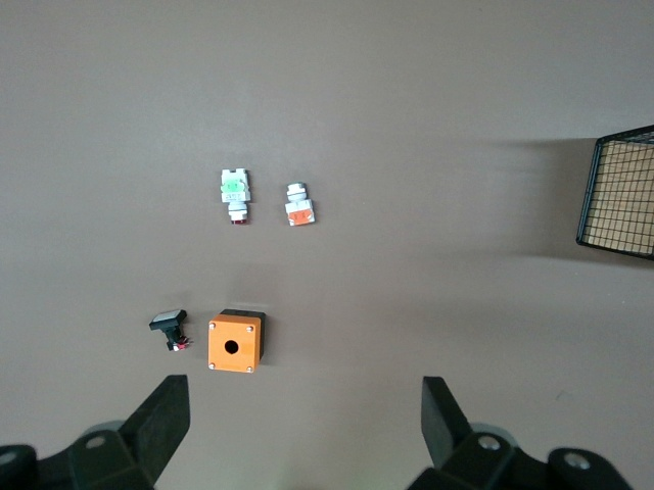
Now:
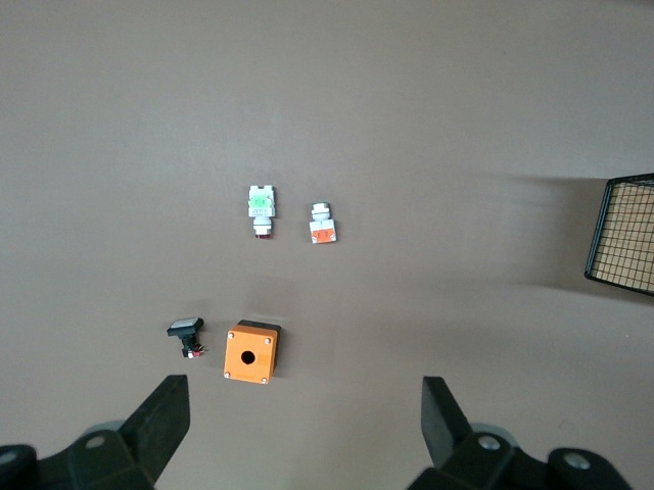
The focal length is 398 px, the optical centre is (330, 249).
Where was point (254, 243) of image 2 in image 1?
[231, 229]
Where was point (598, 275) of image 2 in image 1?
[590, 240]
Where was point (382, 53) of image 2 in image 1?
[350, 20]
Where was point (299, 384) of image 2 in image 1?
[288, 371]
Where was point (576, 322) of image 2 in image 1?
[570, 290]
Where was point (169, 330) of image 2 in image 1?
[151, 324]
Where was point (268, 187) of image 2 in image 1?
[240, 170]
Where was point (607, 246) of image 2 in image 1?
[598, 209]
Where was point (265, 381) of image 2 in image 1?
[250, 370]
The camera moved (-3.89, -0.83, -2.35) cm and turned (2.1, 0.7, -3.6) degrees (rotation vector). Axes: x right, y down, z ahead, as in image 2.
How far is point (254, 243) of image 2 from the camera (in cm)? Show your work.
Same point in image 1: (231, 229)
Lens distortion: small
Without the rotation = (231, 229) rotated by (-2.1, -0.7, 3.6) degrees = (227, 237)
Parallax in x = 227 − 254 = -27 px
Pixels from centre = 227 − 330 = -103 px
Depth = (focal length × move right − pixels from centre × move ahead) / parallax = (398 × (-3.89) − (-103) × (-2.35)) / (-27) = (-1548.22 − 242.05) / (-27) = -1790.27 / (-27) = 66.3 cm
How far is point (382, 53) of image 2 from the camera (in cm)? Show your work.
Same point in image 1: (350, 20)
Lens distortion: small
Without the rotation = (350, 20) rotated by (-2.1, -0.7, 3.6) degrees = (358, 41)
Parallax in x = 358 − 382 = -24 px
Pixels from centre = 358 − 330 = 28 px
Depth = (focal length × move right − pixels from centre × move ahead) / parallax = (398 × (-3.89) − 28 × (-2.35)) / (-24) = (-1548.22 − (-65.8)) / (-24) = -1482.42 / (-24) = 61.8 cm
